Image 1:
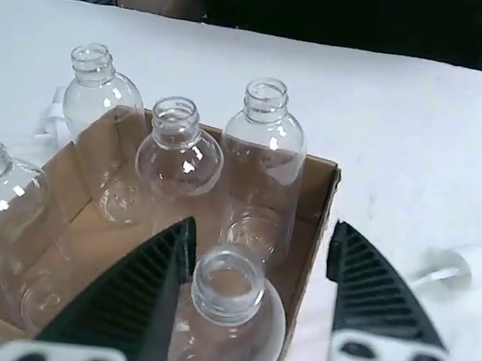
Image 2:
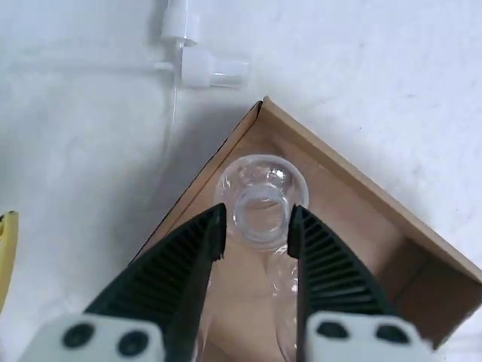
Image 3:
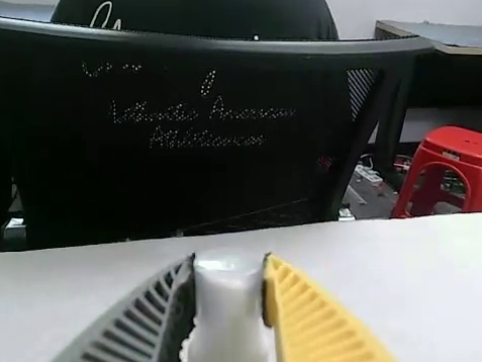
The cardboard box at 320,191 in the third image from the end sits 24.6 cm from the camera.
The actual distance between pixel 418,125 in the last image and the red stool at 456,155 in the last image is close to 71.9 cm.
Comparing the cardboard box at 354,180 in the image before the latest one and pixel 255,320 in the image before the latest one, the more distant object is pixel 255,320 in the image before the latest one.
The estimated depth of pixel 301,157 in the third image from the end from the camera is 20.1 cm.
